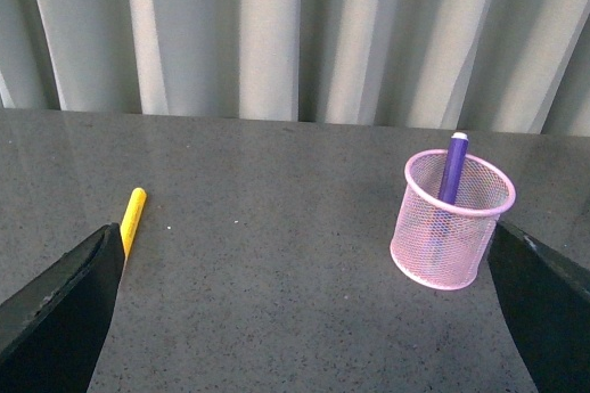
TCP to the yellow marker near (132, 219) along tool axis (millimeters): 282
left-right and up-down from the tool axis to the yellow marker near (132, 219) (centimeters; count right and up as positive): (-13.6, -22.3)
